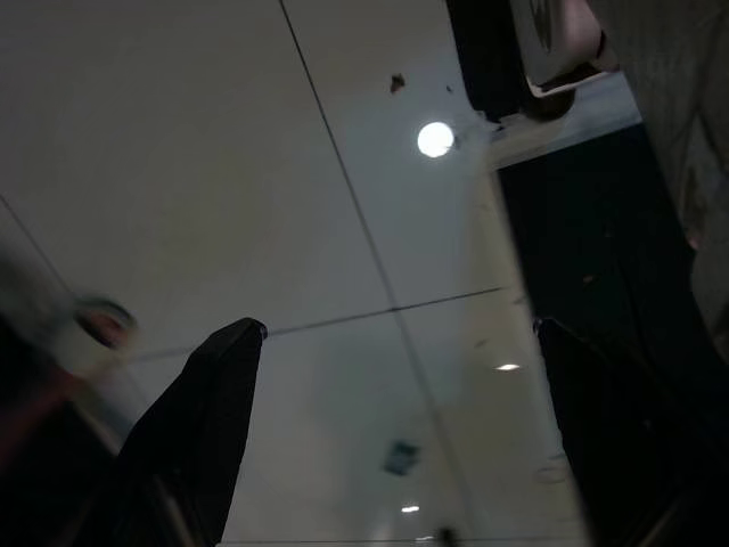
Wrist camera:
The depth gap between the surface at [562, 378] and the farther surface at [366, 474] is 0.764 metres.
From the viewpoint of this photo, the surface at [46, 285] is 0.866 metres away.
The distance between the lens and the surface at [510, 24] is 0.479 metres.
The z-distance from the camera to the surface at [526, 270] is 0.597 metres.
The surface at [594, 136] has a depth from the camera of 0.494 metres.
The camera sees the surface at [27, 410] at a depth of 0.859 metres.
